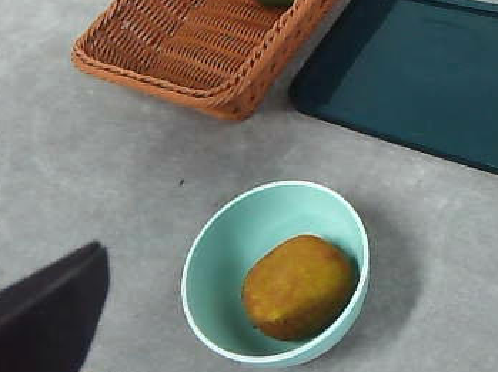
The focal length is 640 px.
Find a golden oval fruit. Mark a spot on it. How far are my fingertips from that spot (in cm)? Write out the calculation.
Where the fingertips would meet: pixel (349, 260), depth ≈ 12.3 cm
Golden oval fruit: pixel (300, 288), depth ≈ 40.0 cm
Forward = object depth - fingertip depth = 40.0 - 12.3 = 27.7 cm
Right of the fingertips ≈ -2.8 cm
Down from the fingertips ≈ 8.4 cm
Total distance = √(forward² + right² + down²) = √(27.7² + (-2.8)² + 8.4²) = 29.1 cm
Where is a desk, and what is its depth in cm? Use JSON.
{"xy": [475, 252], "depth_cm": 43.0}
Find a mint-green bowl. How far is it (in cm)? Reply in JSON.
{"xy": [213, 300], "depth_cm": 41.2}
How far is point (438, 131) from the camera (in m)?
0.496
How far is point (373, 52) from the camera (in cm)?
56.8
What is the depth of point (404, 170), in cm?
48.6
